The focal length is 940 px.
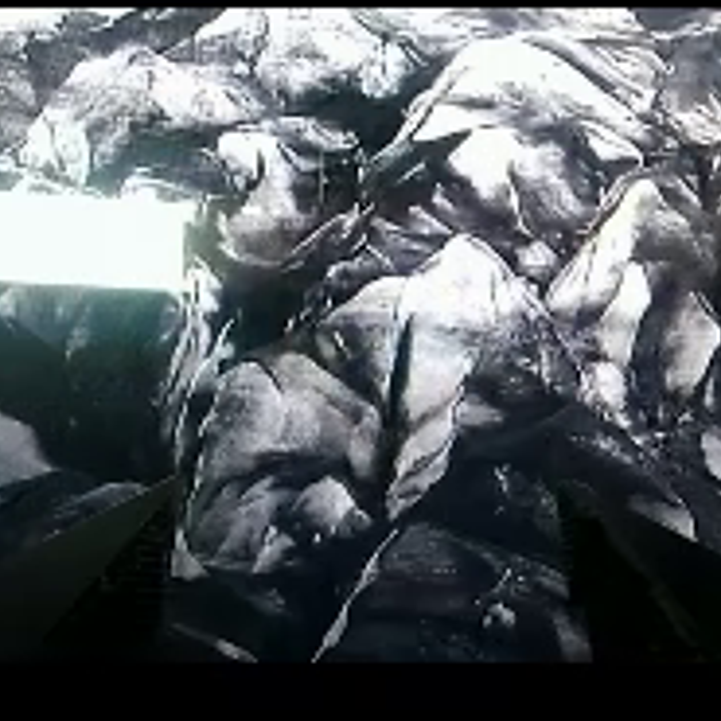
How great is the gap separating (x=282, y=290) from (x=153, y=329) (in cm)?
4.4

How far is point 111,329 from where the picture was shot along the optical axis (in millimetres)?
307

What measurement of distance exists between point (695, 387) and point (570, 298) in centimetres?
5.6

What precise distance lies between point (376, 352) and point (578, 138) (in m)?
0.095

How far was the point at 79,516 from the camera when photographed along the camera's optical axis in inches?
12.86

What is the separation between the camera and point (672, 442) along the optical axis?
13.00 inches

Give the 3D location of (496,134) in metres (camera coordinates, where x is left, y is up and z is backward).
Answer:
(-0.043, 0.072, -0.296)

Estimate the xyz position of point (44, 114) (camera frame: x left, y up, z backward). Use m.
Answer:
(0.097, 0.075, -0.285)

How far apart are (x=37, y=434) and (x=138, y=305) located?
5.8 centimetres

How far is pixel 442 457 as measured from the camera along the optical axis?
1.075ft

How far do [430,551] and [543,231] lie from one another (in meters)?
0.121

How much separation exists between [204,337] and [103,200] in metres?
0.054

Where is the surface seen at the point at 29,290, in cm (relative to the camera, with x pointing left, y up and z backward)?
(10.7, 2.3, -30.2)

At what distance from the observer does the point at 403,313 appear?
311mm

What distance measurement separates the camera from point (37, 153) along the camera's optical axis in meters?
0.289

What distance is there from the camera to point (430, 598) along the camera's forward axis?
343 mm

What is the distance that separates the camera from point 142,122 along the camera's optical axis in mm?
288

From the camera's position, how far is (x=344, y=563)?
33.7 centimetres
